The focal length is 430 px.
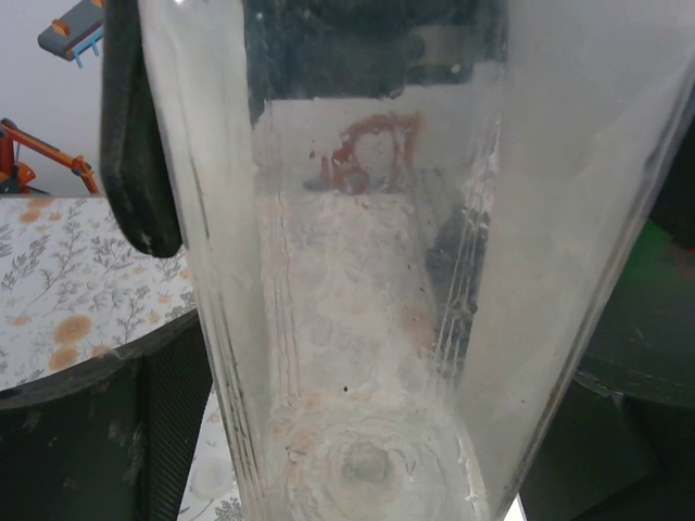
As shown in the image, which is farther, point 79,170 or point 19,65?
point 79,170

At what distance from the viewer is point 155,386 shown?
0.10 m

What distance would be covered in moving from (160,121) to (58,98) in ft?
2.46

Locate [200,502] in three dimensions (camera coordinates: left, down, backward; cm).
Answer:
(12.7, 21.3, -37.3)

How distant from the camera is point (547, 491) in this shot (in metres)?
0.10

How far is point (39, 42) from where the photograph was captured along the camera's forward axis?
583 mm

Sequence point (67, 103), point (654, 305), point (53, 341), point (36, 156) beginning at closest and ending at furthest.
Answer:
1. point (53, 341)
2. point (654, 305)
3. point (67, 103)
4. point (36, 156)

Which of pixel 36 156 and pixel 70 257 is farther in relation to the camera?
pixel 36 156

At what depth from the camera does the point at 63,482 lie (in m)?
0.07

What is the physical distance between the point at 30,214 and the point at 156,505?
2.316 ft

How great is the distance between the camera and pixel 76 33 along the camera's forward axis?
1.893 feet

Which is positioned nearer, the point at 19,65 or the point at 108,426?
the point at 108,426

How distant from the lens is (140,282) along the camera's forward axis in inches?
21.76

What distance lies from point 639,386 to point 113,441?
100 millimetres

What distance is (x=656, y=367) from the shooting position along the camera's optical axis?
1.575 feet

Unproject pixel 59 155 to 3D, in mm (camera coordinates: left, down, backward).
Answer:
(473, -176, -701)

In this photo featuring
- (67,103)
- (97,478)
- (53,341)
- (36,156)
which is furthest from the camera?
(36,156)

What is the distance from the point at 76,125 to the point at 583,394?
788 millimetres

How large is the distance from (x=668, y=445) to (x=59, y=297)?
2.031ft

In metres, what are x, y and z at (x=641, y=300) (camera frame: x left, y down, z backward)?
(-0.390, 0.051, -0.551)

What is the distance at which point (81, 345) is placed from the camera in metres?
0.48

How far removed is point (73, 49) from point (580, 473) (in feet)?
2.44

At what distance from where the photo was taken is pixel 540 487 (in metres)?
0.10
